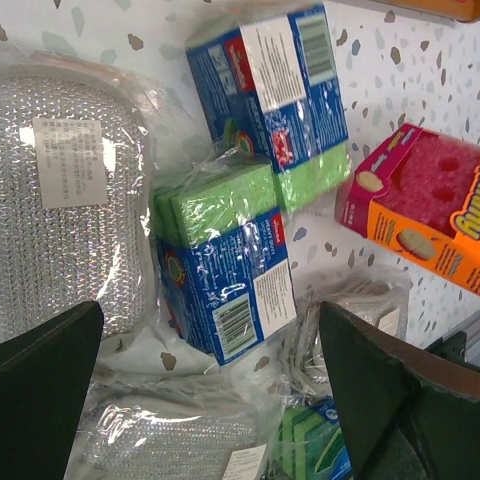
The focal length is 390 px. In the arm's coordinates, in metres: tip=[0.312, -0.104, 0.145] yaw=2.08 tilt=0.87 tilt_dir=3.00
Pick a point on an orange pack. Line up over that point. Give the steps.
Orange pack: pixel (456, 205)
Spot straight below the gripper: (129, 266)
Offset right in the picture ≈ 0.207 m
Offset up in the picture ≈ 0.029 m
Picture right, in the arm's axes = (cos(yaw), sin(yaw)) = (cos(2.08), sin(2.08)) = (-0.487, 0.873)
Picture up, in the arm's axes = (-sin(yaw), cos(yaw)) = (-0.873, -0.487)
Move = offset right × picture right + offset up × picture up = 0.207 × (-0.487, 0.873) + 0.029 × (-0.873, -0.487) = (-0.126, 0.167) m
Goal = tip + move = (0.312, -0.104) + (-0.126, 0.167) = (0.186, 0.063) m
Distance to move = √((-0.126)² + 0.167²) = 0.209 m
Lined up before moving (within 0.02 m)? 0.209 ≥ 0.02, so no
